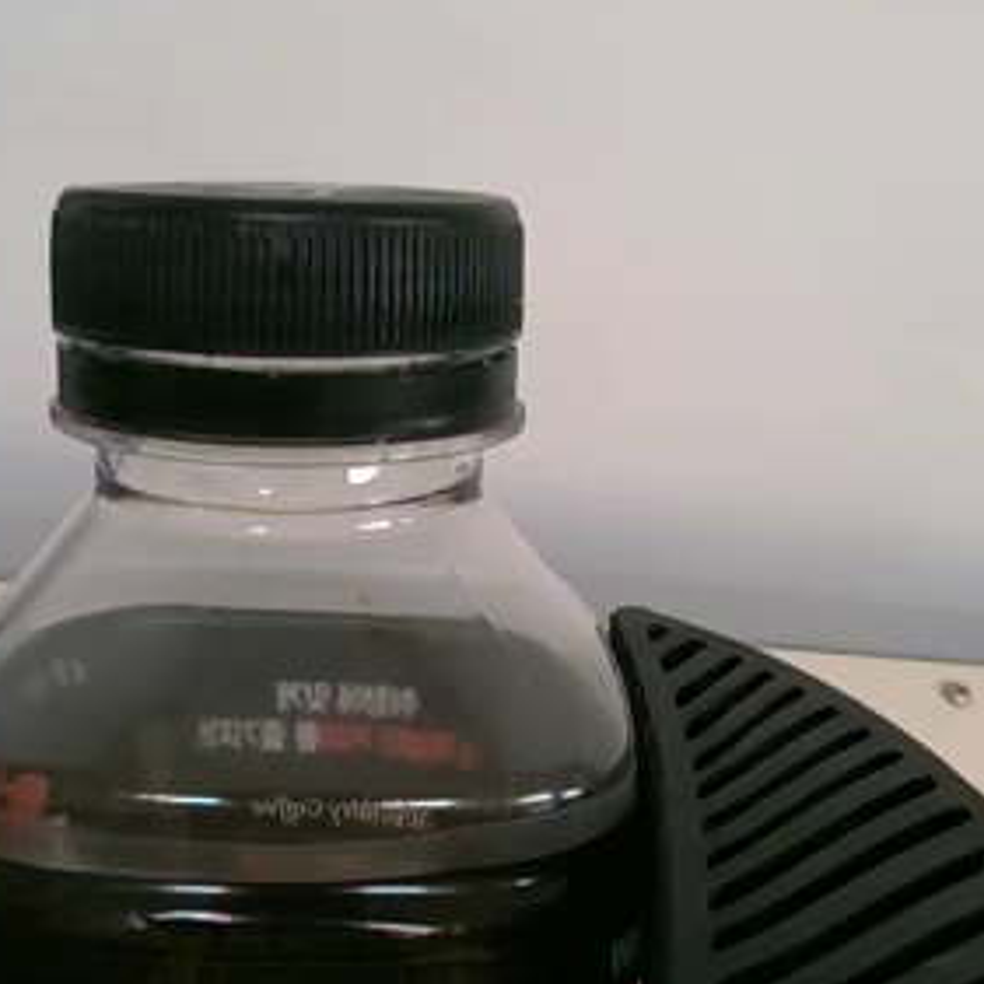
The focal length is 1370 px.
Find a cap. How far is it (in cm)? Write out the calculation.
Location: (225, 313)
Opposite edges: (54, 313), (520, 313)
Size in the image = 520 − 54 = 466 px
Actual size ≈ 3.5 cm
Distance = focal length × actual size / size in the image = 1370 × 3.5 / 466 = 10.3 cm
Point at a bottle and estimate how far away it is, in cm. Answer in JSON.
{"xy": [271, 926], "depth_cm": 8.7}
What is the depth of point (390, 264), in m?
0.095
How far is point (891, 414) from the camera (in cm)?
59.6
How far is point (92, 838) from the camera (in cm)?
9.0
